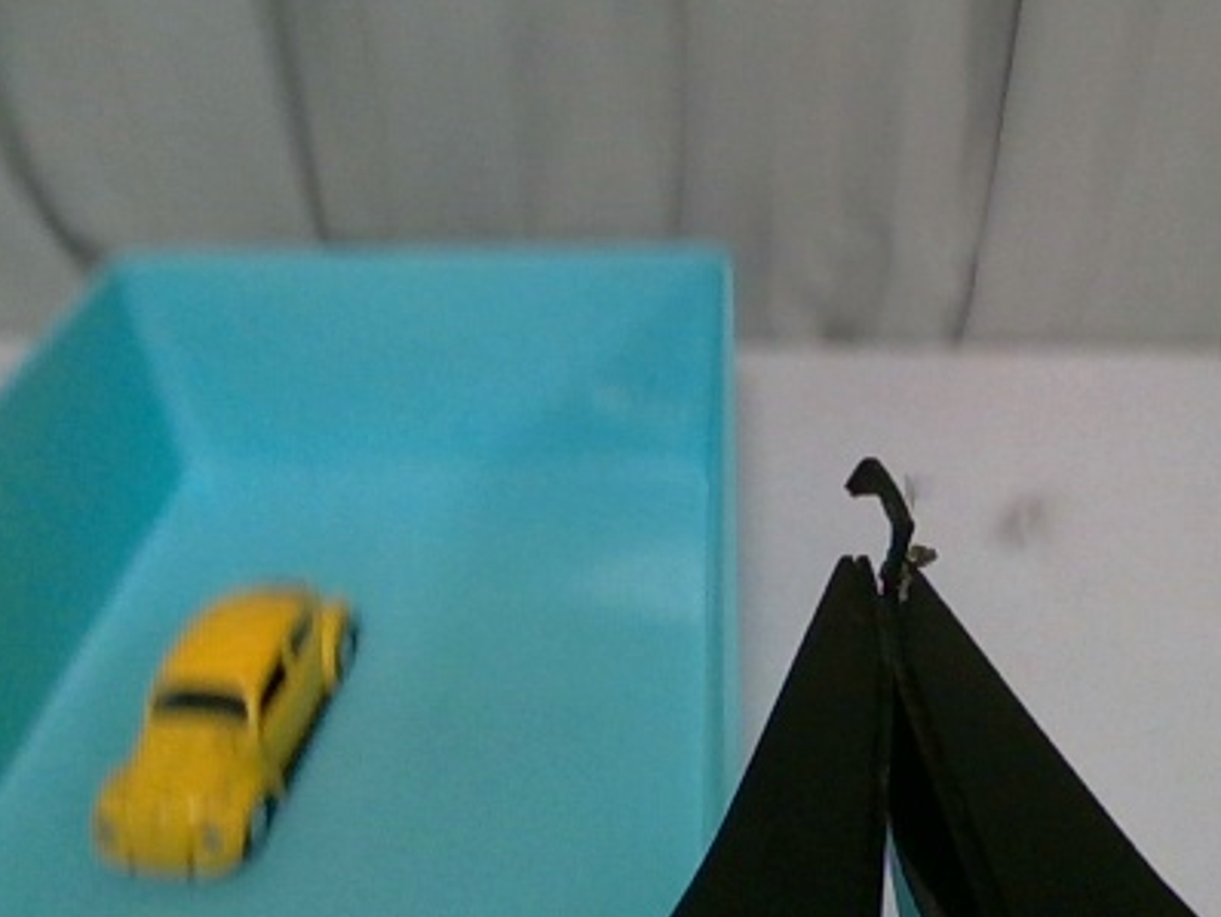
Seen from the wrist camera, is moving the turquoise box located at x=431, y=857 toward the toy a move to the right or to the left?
Left

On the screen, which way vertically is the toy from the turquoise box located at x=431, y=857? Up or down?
Up

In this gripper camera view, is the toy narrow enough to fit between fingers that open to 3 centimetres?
No

